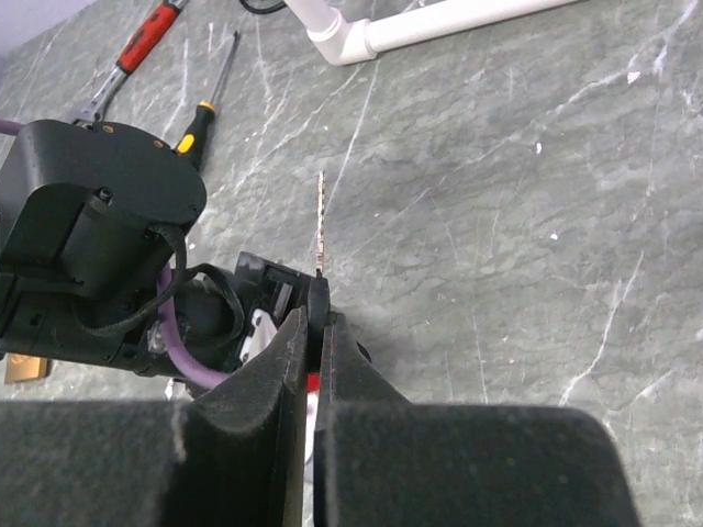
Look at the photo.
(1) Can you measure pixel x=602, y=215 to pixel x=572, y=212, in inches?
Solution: ~0.7 inches
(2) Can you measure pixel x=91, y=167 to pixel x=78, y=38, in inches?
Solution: ~27.9 inches
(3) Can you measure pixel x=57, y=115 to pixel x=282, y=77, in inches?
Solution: ~16.2 inches
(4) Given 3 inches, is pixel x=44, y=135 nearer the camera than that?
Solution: no
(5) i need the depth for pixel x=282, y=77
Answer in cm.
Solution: Roughly 48.2 centimetres from the viewpoint.
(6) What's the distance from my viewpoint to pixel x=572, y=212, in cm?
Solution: It's roughly 32.1 centimetres from the lens.
